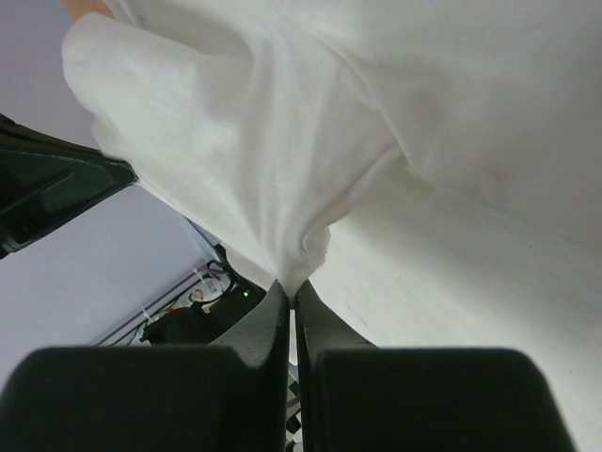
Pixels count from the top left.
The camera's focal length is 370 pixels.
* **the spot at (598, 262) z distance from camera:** 7.6 cm
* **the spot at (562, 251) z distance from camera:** 8.1 cm
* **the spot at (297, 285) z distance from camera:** 11.9 cm
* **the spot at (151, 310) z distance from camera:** 78.2 cm
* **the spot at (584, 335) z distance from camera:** 9.3 cm
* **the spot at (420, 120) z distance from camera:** 9.2 cm
